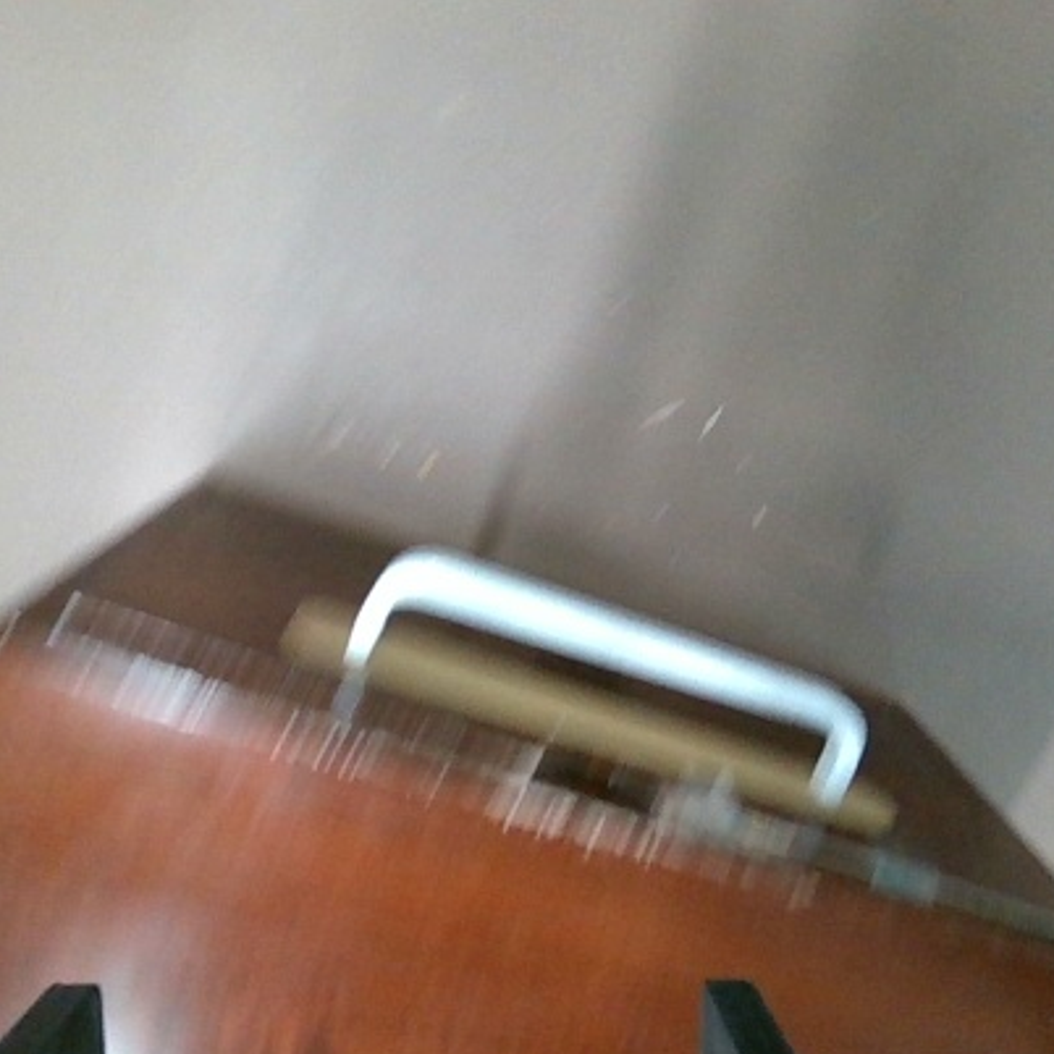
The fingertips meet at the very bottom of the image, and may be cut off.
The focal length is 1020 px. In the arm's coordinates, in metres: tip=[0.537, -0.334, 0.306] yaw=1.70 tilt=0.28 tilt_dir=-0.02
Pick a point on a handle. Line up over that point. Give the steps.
Handle: pixel (449, 585)
Going straight down, the gripper lands at: (472, 522)
Error right in the picture ≈ -0.002 m
Error up in the picture ≈ 0.016 m (measured parallel to the ground, though from here the point appears below the landing spot)
Picture right, in the arm's axes = (cos(yaw), sin(yaw)) = (cos(1.70), sin(1.70)) = (-0.129, 0.992)
Picture up, in the arm's axes = (-sin(yaw), cos(yaw)) = (-0.992, -0.129)
Move = error right * picture right + error up * picture up = -0.002 * (-0.129, 0.992) + 0.016 * (-0.992, -0.129) = (-0.016, -0.004) m
Goal = tip + move = (0.537, -0.334) + (-0.016, -0.004) = (0.521, -0.338) m
Length of the move = sqrt((-0.016)^2 + (-0.004)^2) = 0.016 m
Lined up already (within 0.02 m)? 0.016 < 0.02, so yes
